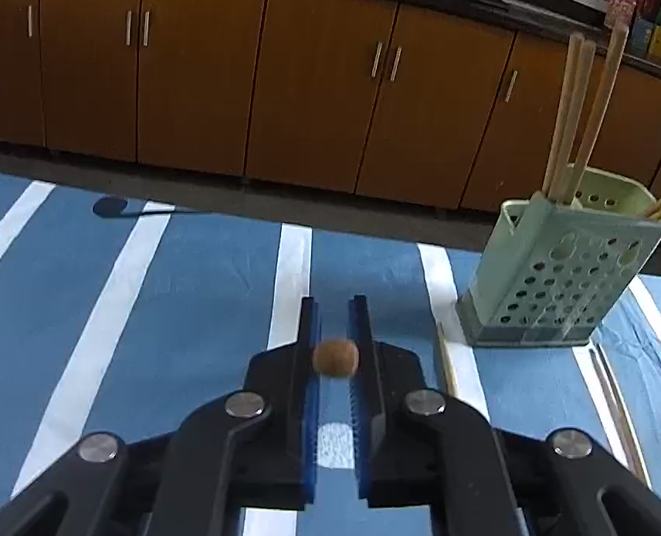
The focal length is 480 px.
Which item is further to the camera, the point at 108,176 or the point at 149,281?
the point at 108,176

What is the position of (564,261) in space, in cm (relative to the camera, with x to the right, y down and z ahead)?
(16.5, -0.1, 30.8)

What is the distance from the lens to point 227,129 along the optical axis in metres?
1.421

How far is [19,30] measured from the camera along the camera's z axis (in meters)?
1.153

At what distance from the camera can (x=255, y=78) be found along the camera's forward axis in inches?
51.44

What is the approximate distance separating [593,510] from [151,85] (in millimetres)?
1509

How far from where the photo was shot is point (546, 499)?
0.218 feet

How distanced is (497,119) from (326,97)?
1.817 ft

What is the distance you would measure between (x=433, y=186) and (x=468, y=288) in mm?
1245

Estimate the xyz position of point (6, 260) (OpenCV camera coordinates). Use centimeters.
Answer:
(-26.5, 0.4, 32.4)

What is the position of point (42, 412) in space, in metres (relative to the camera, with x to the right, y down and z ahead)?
(-0.175, 0.096, 0.245)

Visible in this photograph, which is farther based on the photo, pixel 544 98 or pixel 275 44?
pixel 544 98

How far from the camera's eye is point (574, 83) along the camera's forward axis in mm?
200

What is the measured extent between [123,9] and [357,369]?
143.5 centimetres

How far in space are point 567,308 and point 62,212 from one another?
44.2 cm

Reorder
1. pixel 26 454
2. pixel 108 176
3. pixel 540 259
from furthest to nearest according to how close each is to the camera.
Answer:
pixel 108 176 > pixel 540 259 > pixel 26 454

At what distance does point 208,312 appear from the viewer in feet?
1.115

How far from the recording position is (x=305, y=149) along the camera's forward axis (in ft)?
4.824

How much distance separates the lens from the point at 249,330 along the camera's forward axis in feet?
1.106

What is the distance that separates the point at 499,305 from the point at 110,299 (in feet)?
0.944

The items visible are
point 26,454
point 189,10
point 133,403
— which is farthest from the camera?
point 189,10

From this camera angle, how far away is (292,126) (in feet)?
4.639

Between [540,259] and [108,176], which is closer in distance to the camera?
[540,259]
